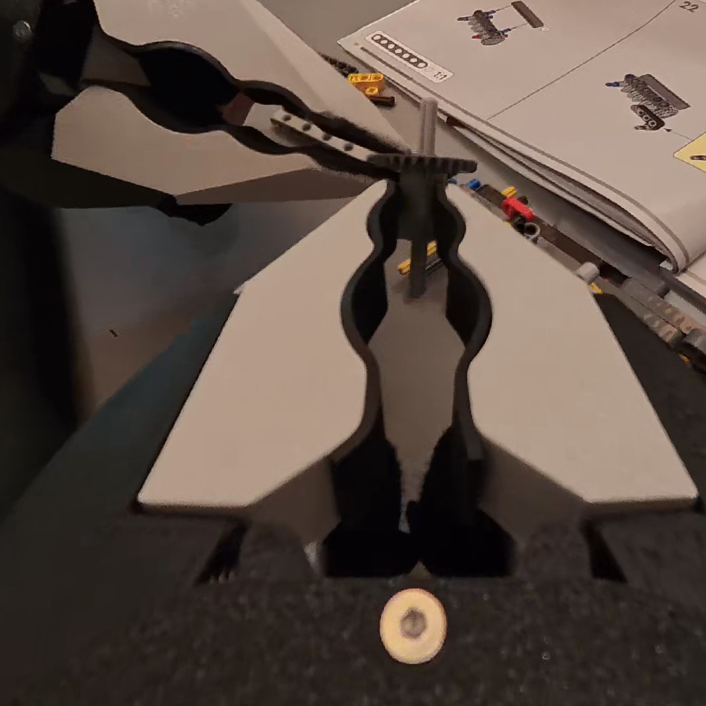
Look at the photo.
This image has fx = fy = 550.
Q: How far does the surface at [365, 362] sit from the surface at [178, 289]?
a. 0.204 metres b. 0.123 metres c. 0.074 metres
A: a.
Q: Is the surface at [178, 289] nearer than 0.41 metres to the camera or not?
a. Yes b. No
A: a.
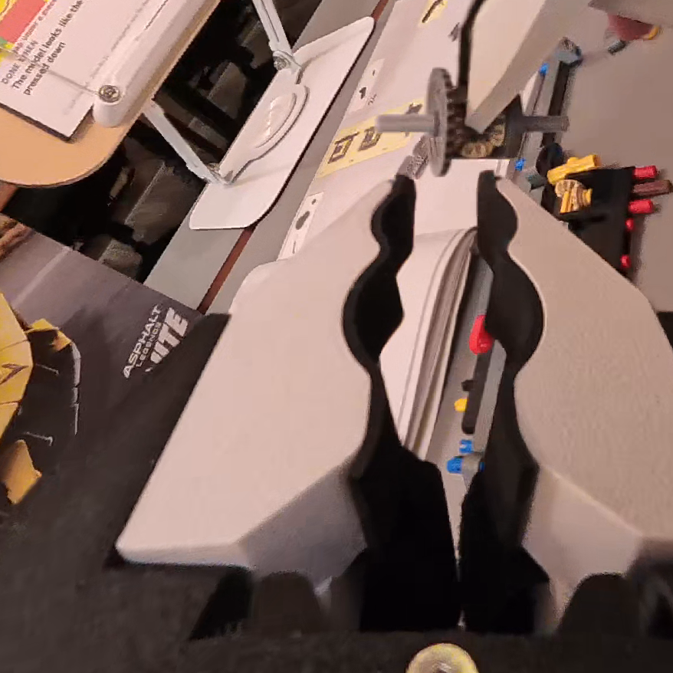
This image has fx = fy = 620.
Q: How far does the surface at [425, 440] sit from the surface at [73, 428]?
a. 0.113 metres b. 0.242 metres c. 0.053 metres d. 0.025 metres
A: b.
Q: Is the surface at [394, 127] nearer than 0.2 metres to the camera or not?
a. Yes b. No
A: a.
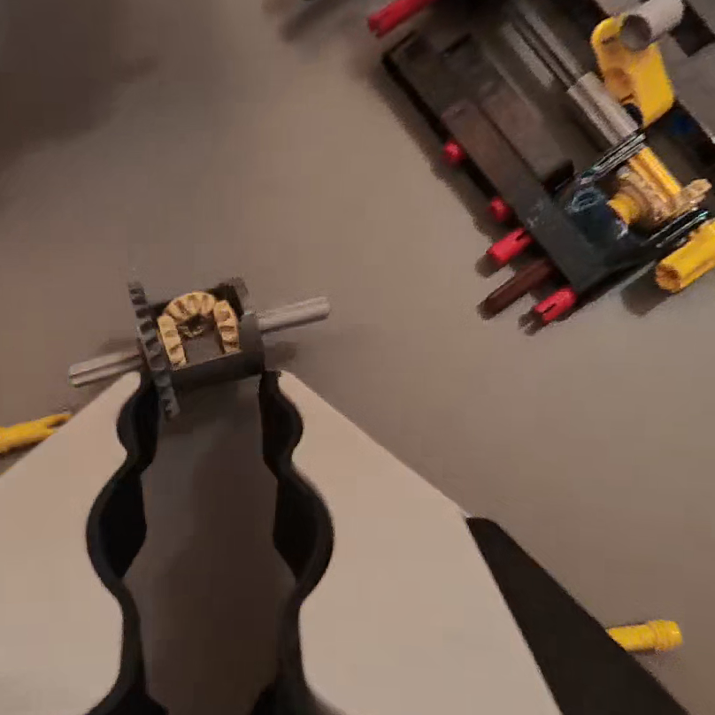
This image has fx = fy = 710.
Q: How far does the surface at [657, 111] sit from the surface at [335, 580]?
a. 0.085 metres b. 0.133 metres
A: b.
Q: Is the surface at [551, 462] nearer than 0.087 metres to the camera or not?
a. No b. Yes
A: a.
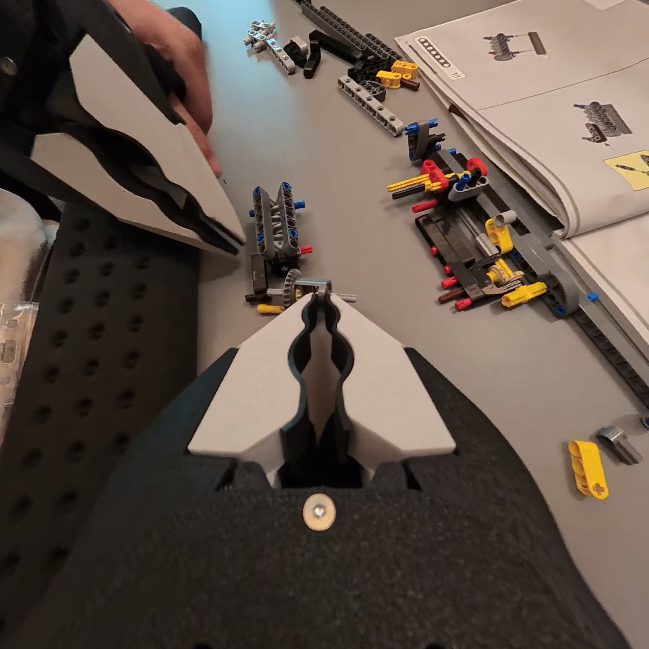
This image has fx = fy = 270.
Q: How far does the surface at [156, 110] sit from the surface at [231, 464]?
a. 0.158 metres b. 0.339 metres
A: a.
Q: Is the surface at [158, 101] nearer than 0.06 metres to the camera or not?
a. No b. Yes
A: a.
